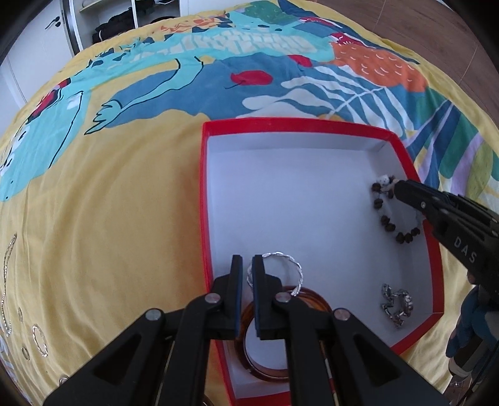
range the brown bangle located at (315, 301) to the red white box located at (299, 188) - 3.7 inches.
